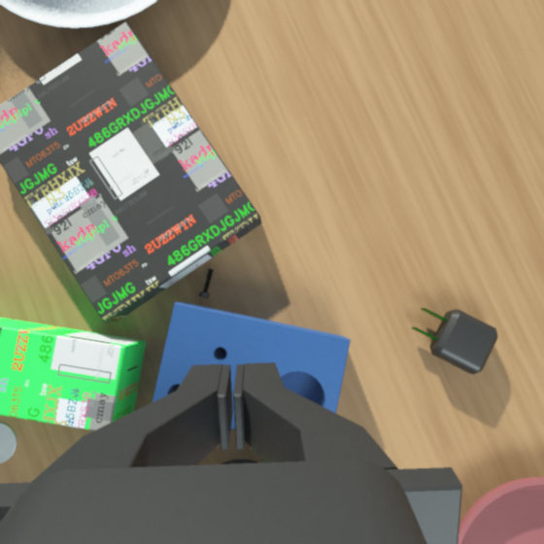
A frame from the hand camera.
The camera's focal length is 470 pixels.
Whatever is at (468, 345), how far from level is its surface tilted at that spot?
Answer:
0 deg
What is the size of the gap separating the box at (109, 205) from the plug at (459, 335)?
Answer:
110 mm
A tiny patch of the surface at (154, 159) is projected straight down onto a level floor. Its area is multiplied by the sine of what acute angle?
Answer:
90 deg
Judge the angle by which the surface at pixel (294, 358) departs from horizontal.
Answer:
0 deg
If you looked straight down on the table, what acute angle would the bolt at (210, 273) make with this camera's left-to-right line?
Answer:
75 deg
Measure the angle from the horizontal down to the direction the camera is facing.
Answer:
86 deg
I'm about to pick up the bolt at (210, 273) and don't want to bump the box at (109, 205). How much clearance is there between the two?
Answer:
5 mm
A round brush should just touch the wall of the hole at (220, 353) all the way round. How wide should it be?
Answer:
8 mm
